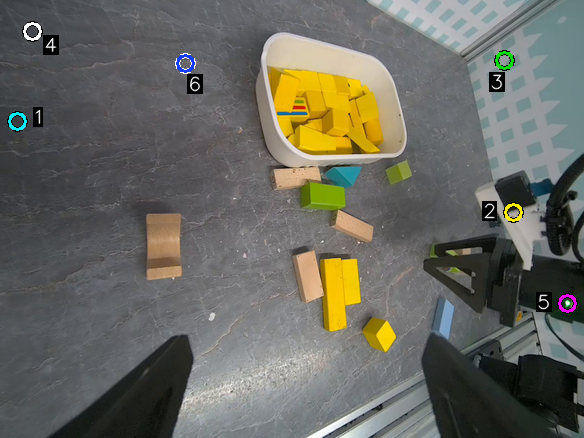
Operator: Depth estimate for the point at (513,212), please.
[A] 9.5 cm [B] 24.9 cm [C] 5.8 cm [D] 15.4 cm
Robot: [B]
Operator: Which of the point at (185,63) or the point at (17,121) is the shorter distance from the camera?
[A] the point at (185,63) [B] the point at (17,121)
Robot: [B]
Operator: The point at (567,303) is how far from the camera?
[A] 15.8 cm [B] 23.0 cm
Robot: [B]
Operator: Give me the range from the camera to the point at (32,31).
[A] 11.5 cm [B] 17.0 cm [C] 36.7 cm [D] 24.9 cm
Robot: [D]
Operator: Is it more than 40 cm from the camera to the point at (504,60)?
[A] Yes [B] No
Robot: [A]
